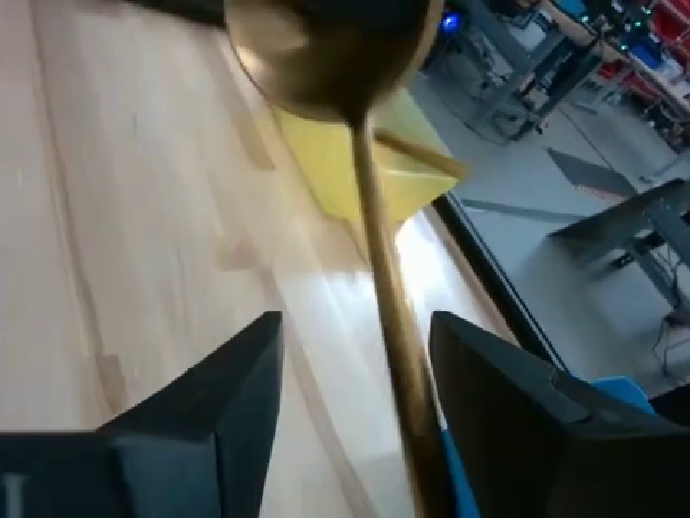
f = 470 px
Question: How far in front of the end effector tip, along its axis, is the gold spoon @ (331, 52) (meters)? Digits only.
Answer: 0.025

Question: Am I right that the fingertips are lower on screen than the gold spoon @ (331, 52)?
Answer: yes

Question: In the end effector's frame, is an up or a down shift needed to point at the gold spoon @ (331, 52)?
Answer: up

